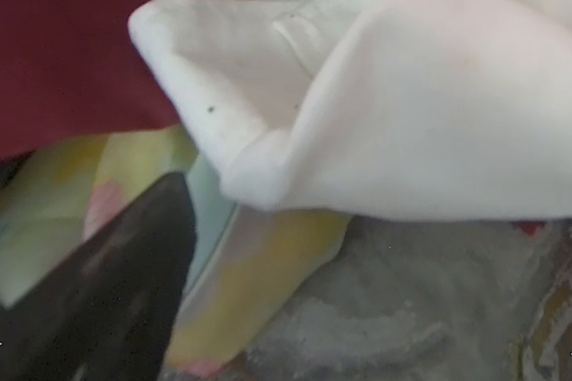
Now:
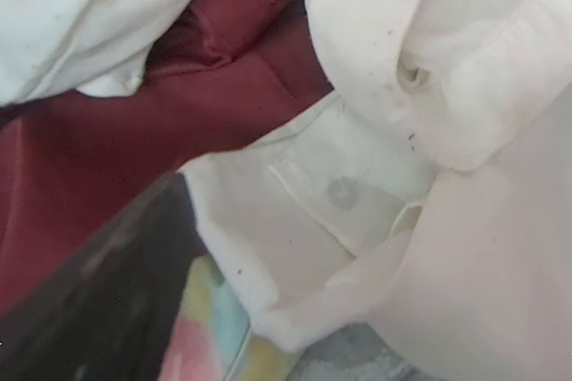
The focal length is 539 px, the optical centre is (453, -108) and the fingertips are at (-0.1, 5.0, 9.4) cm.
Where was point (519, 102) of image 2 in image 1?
out of view
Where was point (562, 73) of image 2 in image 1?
out of view
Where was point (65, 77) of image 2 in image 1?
out of view
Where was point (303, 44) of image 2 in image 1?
out of view
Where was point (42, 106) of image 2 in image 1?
out of view
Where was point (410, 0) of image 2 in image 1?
out of view
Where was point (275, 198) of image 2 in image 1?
[277, 56]
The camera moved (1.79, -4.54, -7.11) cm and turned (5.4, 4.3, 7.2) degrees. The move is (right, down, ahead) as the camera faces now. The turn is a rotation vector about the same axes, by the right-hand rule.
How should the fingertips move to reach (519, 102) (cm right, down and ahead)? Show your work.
In image 1: out of view, so can't triangulate
Depth ≈ 21.0 cm
Right of the camera ≈ 2.6 cm
Down from the camera ≈ 7.7 cm
Offset = (right, down, depth) - fingertips = (2.6, 7.7, 21.0) - (-0.1, 5.0, 9.4) = (2.7, 2.7, 11.6) cm
Is that point where the fingertips would close? no
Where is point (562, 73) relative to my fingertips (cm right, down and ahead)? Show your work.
In image 1: out of view, so can't triangulate
Depth ≈ 21.8 cm
Right of the camera ≈ 4.4 cm
Down from the camera ≈ 6.8 cm
Offset = (right, down, depth) - fingertips = (4.4, 6.8, 21.8) - (-0.1, 5.0, 9.4) = (4.5, 1.8, 12.4) cm
Is that point where the fingertips would close? no
